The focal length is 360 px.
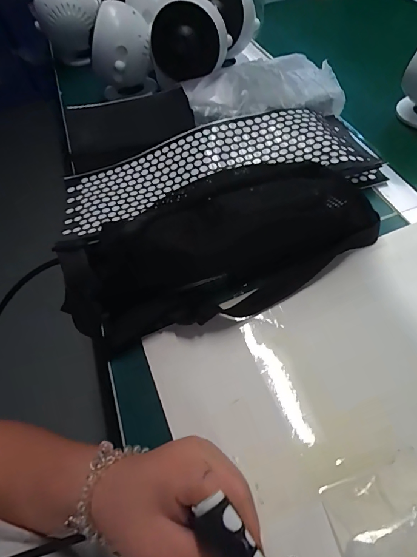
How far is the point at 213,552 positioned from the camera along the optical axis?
0.602 feet

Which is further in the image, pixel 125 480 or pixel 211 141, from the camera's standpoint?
pixel 211 141

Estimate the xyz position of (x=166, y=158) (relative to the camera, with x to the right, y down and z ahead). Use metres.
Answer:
(-0.052, -0.153, 0.457)

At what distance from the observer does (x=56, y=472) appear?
0.28m

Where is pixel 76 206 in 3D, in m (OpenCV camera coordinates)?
(-0.160, -0.088, 0.448)

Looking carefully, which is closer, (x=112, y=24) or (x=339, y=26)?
(x=112, y=24)

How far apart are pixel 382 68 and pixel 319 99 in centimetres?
92.1

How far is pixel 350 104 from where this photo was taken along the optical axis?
126.4cm

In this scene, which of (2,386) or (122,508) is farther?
(2,386)

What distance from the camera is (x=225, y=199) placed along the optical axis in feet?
1.09

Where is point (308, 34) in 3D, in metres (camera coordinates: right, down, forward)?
(0.294, -0.711, 1.015)

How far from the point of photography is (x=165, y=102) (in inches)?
20.17

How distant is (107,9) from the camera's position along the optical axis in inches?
20.32

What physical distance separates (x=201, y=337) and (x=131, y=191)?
21.7 cm

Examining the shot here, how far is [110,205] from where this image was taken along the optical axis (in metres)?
0.44

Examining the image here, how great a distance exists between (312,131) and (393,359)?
0.28m

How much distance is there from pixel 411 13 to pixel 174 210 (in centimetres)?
117.1

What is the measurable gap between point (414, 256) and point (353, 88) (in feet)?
3.65

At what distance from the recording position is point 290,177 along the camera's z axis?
33.5cm

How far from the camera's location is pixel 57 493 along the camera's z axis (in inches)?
10.36

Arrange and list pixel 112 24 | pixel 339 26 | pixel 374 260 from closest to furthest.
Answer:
pixel 374 260 → pixel 112 24 → pixel 339 26

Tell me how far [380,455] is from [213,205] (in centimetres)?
24.5

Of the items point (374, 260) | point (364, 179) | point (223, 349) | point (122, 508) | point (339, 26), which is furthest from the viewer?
point (339, 26)
